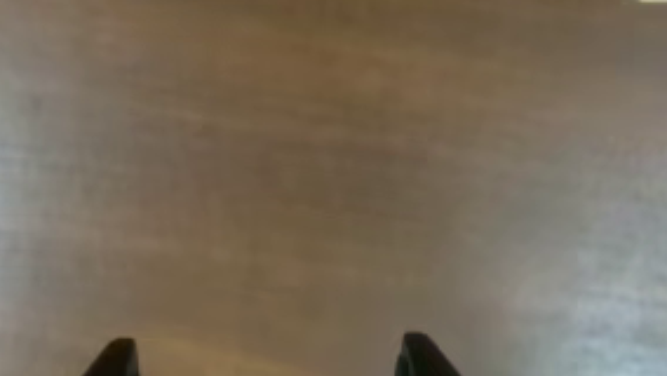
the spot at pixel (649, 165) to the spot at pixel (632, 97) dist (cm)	3
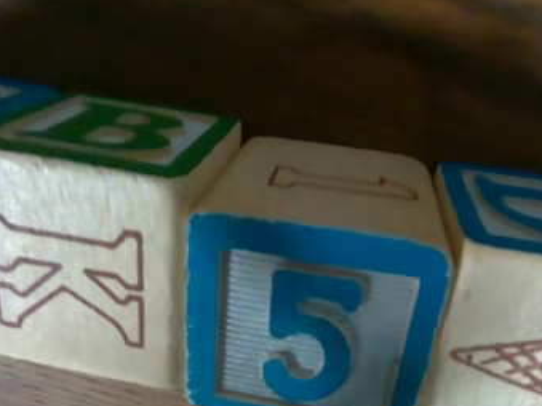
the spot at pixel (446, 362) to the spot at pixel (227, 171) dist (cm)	4
